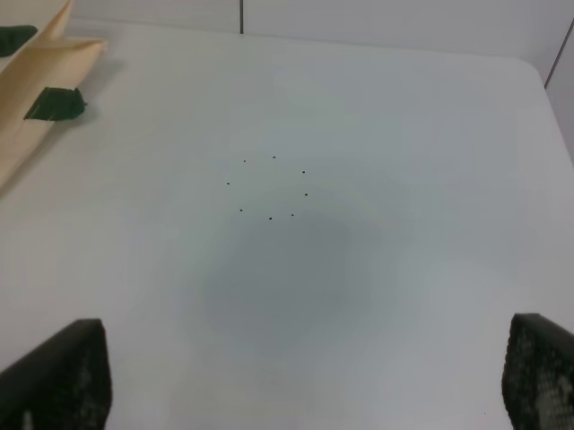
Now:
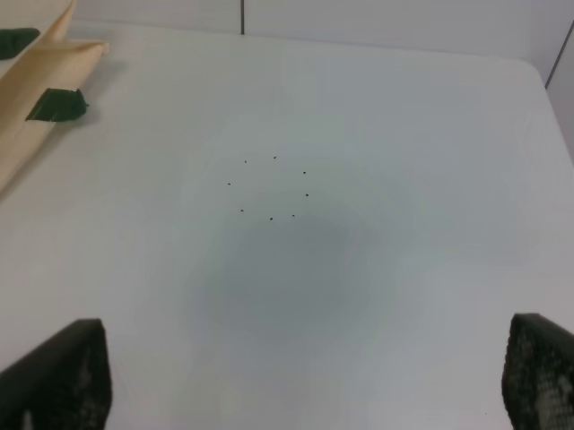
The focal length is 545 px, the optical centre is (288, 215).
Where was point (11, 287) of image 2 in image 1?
[8, 286]
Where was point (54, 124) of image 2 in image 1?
[52, 123]
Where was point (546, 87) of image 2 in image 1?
[545, 87]
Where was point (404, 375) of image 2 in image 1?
[403, 376]
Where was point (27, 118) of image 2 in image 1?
[25, 117]
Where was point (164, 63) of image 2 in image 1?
[163, 61]
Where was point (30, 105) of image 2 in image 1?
[29, 104]
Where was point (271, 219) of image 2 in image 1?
[270, 218]
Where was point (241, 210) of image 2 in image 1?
[240, 210]
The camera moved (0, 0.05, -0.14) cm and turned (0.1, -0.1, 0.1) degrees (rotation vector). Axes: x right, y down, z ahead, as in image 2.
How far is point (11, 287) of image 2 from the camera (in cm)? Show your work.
Same point in image 1: (8, 286)
Lens distortion: small
Without the rotation = (8, 286) rotated by (-0.1, 0.1, -0.1) degrees = (9, 287)
Parallax in x = 9 - 11 = -2 px, too small to triangulate
Estimated depth ≈ 44.3 cm
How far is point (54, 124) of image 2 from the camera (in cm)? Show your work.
Same point in image 1: (52, 123)
Lens distortion: small
Without the rotation = (52, 123) rotated by (-0.1, 0.1, -0.1) degrees = (53, 124)
Parallax in x = 53 - 54 = -1 px, too small to triangulate
Estimated depth ≈ 57.3 cm
